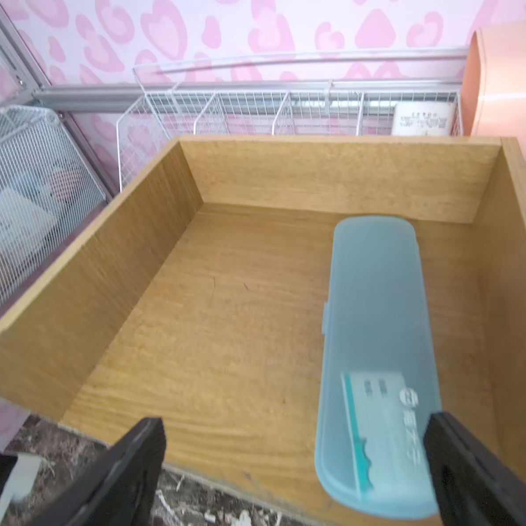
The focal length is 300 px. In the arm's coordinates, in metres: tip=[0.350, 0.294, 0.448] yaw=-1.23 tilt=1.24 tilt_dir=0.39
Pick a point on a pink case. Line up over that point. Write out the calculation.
Pink case: at (509, 63)
Spot straight below the gripper: (325, 500)
Offset right in the picture: about 0.170 m
Offset up in the picture: about 0.240 m
Picture right, in the arm's axes = (cos(yaw), sin(yaw)) = (cos(-1.23), sin(-1.23)) = (0.334, -0.942)
Picture up, in the arm's axes = (-sin(yaw), cos(yaw)) = (0.942, 0.334)
Move = offset right * picture right + offset up * picture up = 0.170 * (0.334, -0.942) + 0.240 * (0.942, 0.334) = (0.283, -0.080) m
Goal = tip + move = (0.350, 0.294) + (0.283, -0.080) = (0.633, 0.214) m
Distance to move = sqrt(0.283^2 + (-0.080)^2) = 0.294 m
Already lined up (within 0.02 m)? 0.294 >= 0.02, so no
